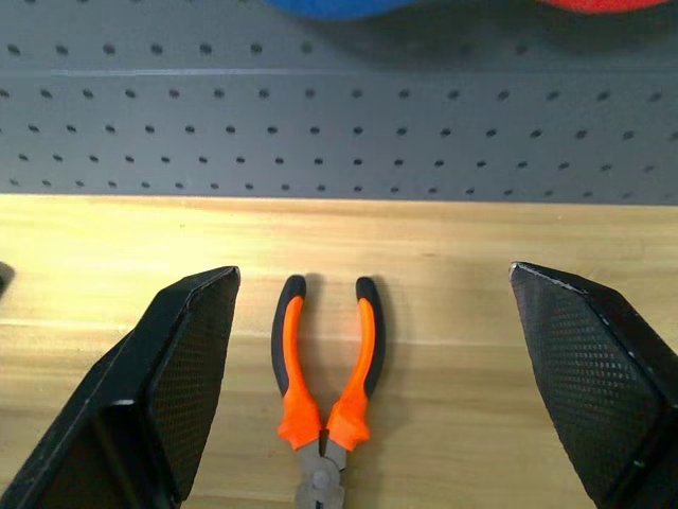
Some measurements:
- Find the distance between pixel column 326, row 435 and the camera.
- The estimated depth of pixel column 326, row 435 from the camera is 19.9 centimeters.
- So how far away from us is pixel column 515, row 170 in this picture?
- The distance between the camera and pixel column 515, row 170 comes out to 25.8 centimeters.
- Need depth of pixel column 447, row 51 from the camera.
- The distance from the camera to pixel column 447, row 51 is 19.5 centimeters.
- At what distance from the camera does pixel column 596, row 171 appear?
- The distance between the camera and pixel column 596, row 171 comes out to 25.4 centimeters.
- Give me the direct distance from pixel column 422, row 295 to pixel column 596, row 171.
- Straight-line distance, pixel column 422, row 295 to pixel column 596, row 171: 13.3 centimeters.
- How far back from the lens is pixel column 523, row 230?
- The depth of pixel column 523, row 230 is 27.0 centimeters.
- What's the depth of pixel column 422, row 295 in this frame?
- The depth of pixel column 422, row 295 is 24.8 centimeters.
